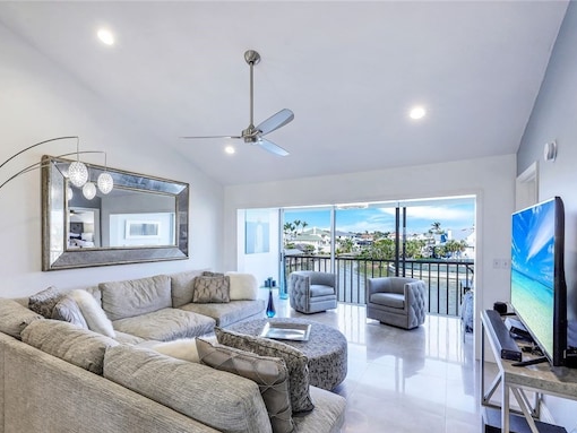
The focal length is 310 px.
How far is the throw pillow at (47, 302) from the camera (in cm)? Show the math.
Edges: (53, 286), (39, 314)
Actual span ≈ 26.8 cm
Span in pixels = √((53 - 39)² + (314 - 286)²) = 31 px
Depth = focal length · actual span / span in pixels = 310 · 26.8 / 31 = 268.0 cm
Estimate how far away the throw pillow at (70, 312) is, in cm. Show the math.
Edges: (51, 314), (87, 325)
Actual span ≈ 30.6 cm
Span in pixels = √((87 - 51)² + (325 - 314)²) = 38 px
Depth = focal length · actual span / span in pixels = 310 · 30.6 / 38 = 249.6 cm
